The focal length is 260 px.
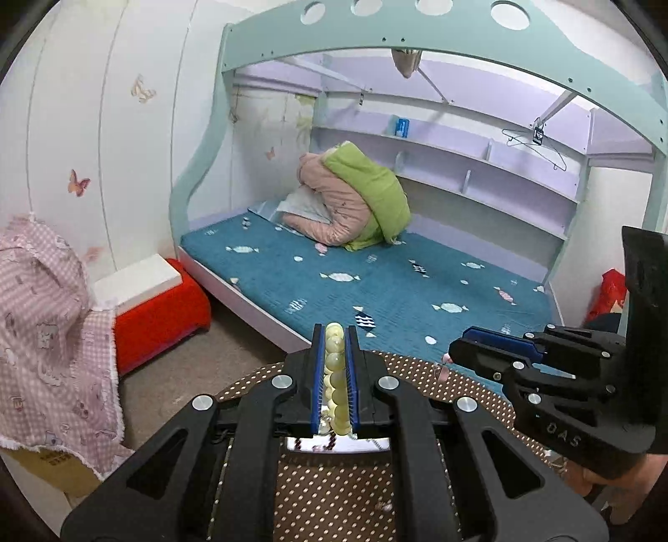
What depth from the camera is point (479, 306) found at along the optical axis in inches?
41.32

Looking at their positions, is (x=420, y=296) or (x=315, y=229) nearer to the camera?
(x=420, y=296)

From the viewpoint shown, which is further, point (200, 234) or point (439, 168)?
point (439, 168)

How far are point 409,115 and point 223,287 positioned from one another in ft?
4.992

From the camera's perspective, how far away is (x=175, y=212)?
1159 millimetres

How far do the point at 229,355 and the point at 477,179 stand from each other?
1704mm

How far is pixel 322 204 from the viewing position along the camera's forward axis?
1376mm

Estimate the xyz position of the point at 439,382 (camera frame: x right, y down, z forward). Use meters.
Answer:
(0.174, 0.191, 0.372)

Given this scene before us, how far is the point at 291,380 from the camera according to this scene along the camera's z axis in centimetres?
7.8

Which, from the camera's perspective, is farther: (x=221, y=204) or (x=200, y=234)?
(x=221, y=204)

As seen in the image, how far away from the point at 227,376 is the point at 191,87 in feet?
4.773

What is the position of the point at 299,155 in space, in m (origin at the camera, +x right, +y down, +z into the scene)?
(-0.262, -0.859, 1.805)

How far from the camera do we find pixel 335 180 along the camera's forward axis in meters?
1.294

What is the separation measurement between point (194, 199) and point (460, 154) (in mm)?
1540

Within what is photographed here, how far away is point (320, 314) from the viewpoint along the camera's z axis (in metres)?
0.910

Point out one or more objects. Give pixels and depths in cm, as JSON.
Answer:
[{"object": "dotted table", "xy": [418, 371], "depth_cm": 39.2}, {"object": "bed", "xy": [376, 284], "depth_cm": 112.2}]

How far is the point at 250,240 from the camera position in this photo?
51.56 inches

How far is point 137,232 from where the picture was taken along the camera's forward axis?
3.342 ft
